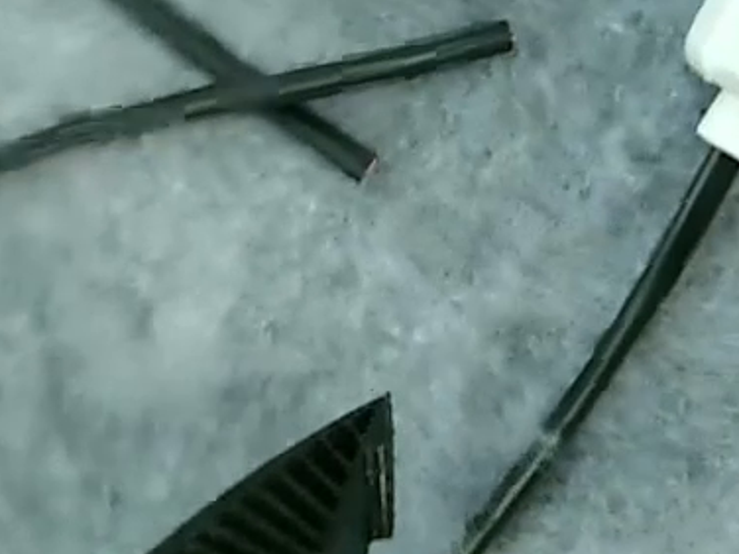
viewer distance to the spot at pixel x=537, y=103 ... 13.7 cm
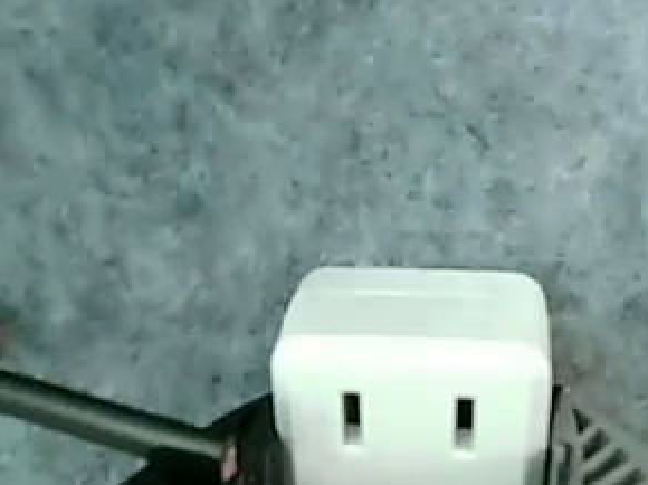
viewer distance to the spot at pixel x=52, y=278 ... 10.4 cm
